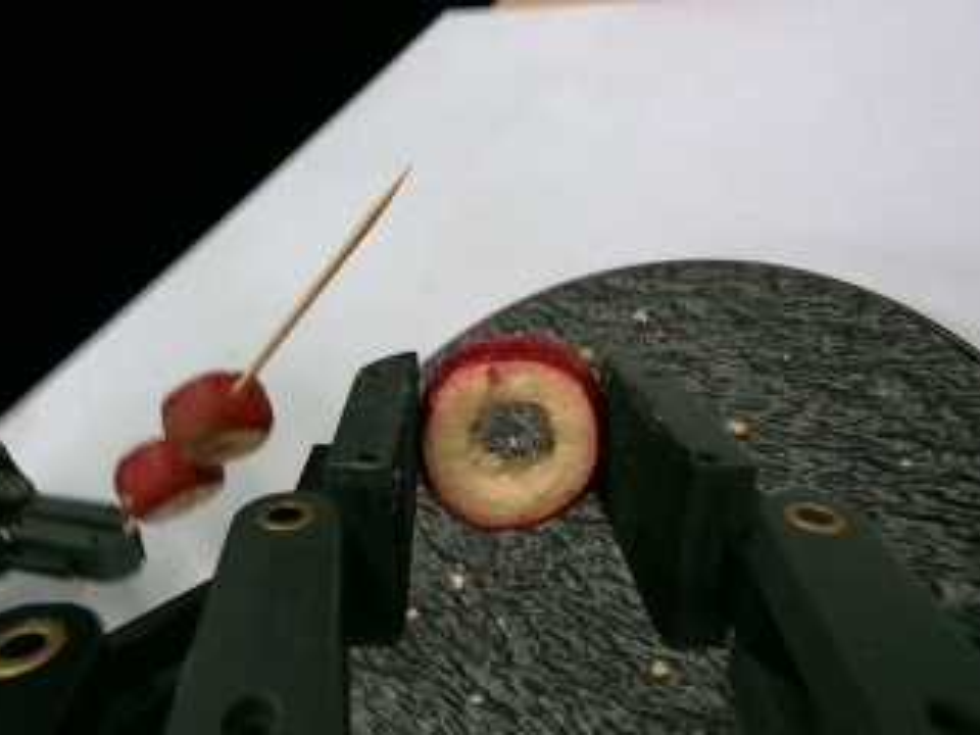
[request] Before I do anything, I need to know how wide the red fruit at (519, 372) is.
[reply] 0.9 in
